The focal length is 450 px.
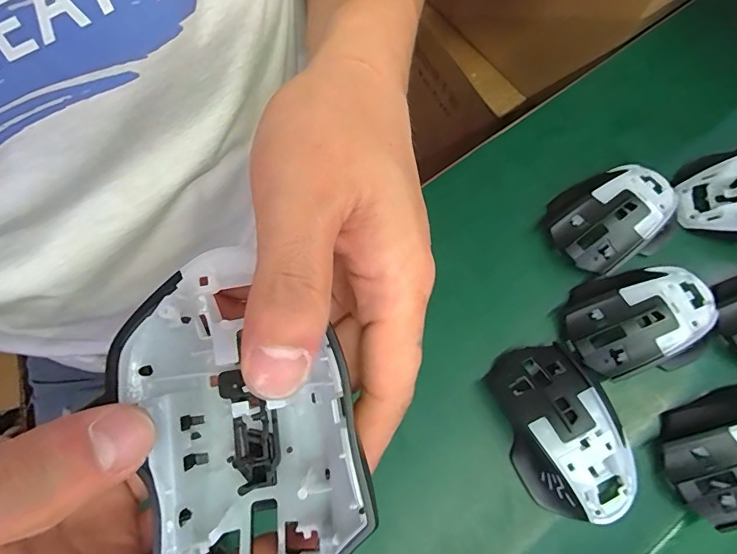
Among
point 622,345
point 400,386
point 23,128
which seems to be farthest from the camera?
point 622,345

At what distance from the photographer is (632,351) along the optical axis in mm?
309

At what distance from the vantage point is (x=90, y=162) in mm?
210

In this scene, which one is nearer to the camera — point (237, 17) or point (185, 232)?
point (237, 17)

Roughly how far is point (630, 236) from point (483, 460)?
19.6cm

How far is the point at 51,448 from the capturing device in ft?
0.388

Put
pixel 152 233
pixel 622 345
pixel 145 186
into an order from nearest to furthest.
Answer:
pixel 145 186 < pixel 152 233 < pixel 622 345

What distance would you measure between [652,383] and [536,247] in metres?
0.130

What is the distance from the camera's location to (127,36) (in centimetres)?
17.9

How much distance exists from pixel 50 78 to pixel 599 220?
1.125 ft

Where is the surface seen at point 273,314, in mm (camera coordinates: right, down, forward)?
(-27, 11, 128)

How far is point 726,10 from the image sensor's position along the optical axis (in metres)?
0.449

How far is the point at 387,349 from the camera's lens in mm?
154

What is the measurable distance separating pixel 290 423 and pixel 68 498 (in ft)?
0.236

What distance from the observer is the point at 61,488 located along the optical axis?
117 millimetres

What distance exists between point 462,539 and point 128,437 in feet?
0.795

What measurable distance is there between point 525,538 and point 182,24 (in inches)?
13.60

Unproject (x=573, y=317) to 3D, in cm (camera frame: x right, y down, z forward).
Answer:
(15.2, 3.0, 32.9)

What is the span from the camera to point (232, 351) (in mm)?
158

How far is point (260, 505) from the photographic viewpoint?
163mm

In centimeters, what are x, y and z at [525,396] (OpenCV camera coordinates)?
(10.6, 8.1, 30.0)

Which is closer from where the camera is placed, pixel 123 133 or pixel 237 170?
pixel 123 133

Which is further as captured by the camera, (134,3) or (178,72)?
(178,72)
